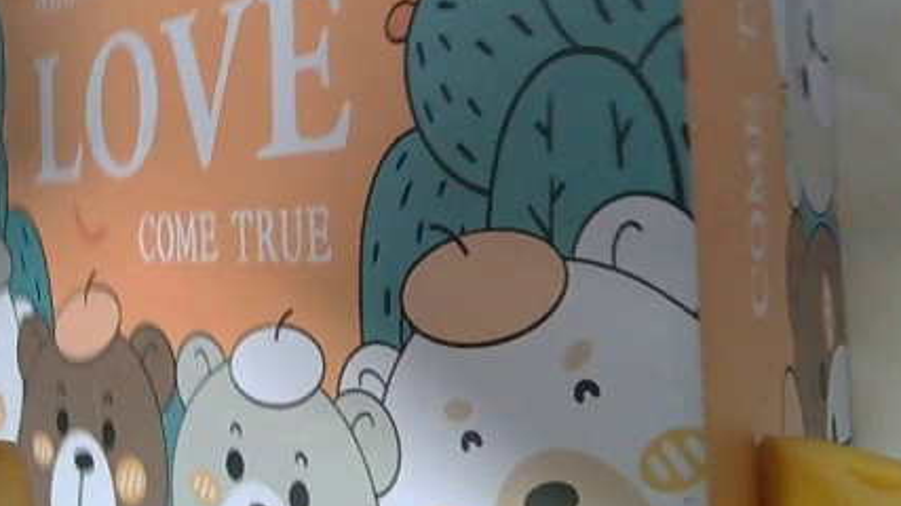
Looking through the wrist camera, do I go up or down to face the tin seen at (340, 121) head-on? Up.
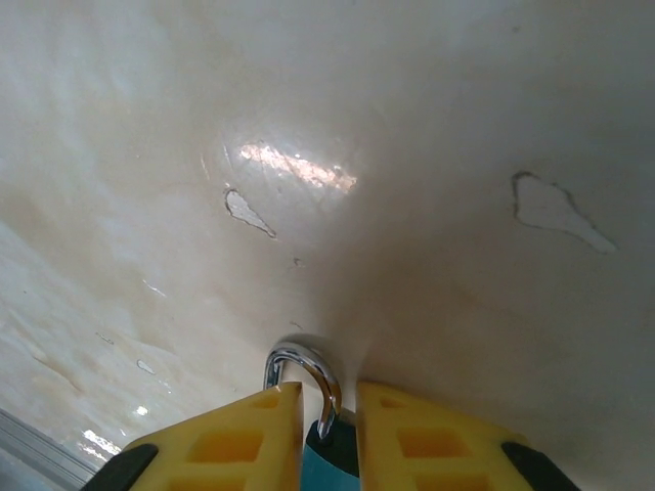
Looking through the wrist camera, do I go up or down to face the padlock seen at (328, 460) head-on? Down.
